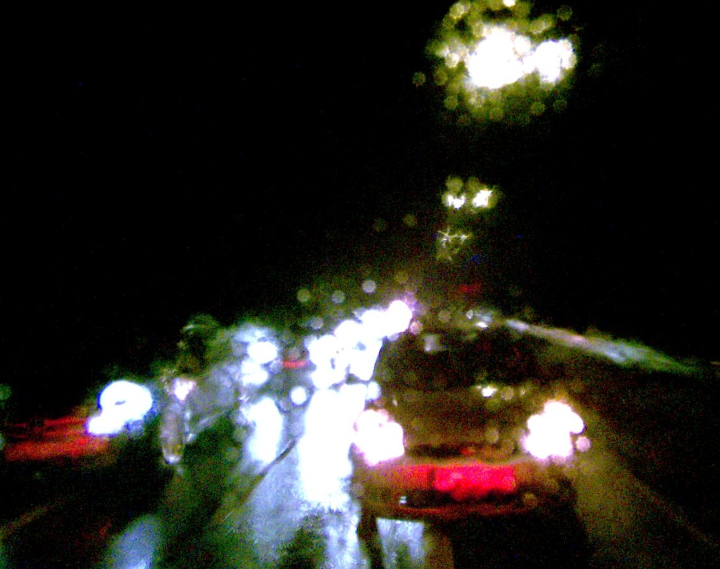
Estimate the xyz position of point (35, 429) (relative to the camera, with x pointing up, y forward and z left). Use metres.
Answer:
(-1.30, 5.76, 2.88)

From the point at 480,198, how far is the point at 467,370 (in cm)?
4711

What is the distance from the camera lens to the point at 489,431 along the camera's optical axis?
409cm

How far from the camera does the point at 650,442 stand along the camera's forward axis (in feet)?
22.2

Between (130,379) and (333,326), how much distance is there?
8.59 meters

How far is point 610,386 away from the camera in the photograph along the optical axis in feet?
34.8

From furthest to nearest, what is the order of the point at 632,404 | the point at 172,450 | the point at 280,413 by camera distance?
the point at 280,413
the point at 632,404
the point at 172,450

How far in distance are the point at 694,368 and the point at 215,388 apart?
599 cm

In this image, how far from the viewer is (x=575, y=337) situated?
1505 centimetres

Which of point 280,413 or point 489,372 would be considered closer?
point 489,372

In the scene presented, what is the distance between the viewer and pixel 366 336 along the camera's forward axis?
990 inches

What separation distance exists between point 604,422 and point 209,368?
5191 millimetres

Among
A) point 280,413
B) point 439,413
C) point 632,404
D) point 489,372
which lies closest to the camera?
point 439,413

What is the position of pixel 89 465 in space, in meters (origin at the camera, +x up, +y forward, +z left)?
(-1.62, 5.72, 2.41)

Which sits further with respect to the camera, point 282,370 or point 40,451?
point 282,370

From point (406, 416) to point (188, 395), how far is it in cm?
329

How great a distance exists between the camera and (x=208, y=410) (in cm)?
758

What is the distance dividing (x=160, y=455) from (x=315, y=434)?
2627mm

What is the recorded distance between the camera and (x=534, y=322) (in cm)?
1993

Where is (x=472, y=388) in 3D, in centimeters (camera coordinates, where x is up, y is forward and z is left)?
(-99, 595, -108)

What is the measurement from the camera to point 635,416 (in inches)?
321

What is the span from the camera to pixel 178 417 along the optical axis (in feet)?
22.2

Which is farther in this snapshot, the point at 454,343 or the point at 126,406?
the point at 126,406
